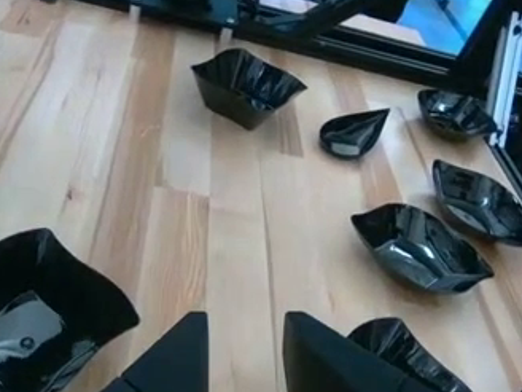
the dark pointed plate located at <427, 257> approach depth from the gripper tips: 25.3 cm
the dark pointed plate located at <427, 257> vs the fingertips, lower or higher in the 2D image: higher
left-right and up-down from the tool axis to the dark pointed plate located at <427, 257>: 15.2 cm right / 7.8 cm down
